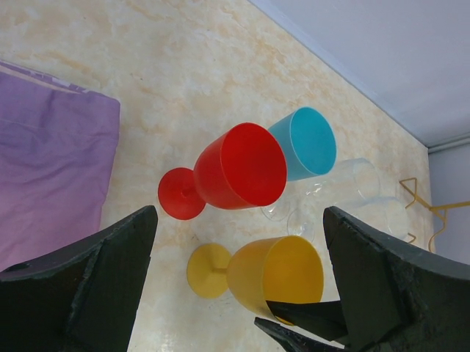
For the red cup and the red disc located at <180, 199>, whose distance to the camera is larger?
the red disc
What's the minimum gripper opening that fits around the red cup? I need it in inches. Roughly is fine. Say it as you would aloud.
three inches
